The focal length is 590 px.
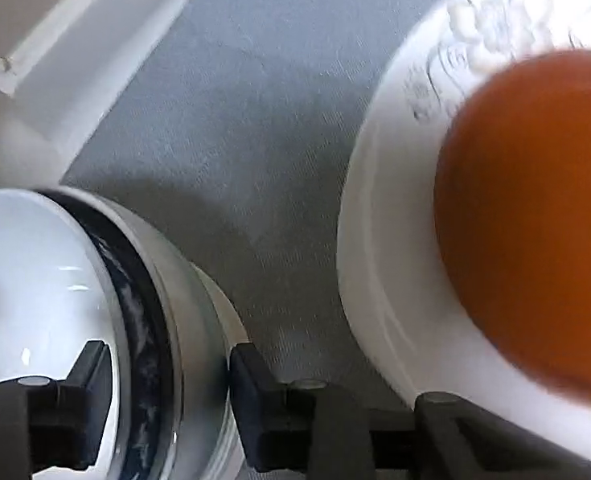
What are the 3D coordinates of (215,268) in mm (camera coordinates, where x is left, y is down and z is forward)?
(35, 13, 260)

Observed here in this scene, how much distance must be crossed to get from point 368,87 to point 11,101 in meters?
0.178

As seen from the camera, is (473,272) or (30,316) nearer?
(30,316)

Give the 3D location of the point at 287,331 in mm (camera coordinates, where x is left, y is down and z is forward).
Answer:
(3, 37, 243)

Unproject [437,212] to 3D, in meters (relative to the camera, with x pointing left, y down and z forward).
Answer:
(-0.057, -0.010, 0.234)

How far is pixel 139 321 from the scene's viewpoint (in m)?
0.130

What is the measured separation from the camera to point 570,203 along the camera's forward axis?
0.232 metres

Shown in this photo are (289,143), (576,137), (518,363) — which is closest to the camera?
(518,363)

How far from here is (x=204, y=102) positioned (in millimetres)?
292

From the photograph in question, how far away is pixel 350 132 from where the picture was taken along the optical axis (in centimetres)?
27.2

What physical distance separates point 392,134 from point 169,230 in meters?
0.109

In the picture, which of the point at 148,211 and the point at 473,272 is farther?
the point at 148,211

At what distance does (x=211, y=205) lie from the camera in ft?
0.889

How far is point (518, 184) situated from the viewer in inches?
9.38

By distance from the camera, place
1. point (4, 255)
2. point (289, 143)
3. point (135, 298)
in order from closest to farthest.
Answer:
point (135, 298), point (4, 255), point (289, 143)

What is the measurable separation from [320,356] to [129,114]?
158mm

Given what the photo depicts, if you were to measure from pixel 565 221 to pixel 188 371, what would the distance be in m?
0.171

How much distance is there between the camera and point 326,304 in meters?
0.245

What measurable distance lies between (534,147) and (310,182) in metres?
0.101

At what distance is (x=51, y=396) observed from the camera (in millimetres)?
95

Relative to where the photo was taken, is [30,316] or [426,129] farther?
[426,129]

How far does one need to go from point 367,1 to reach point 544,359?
0.197 meters

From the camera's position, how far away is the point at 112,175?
286mm
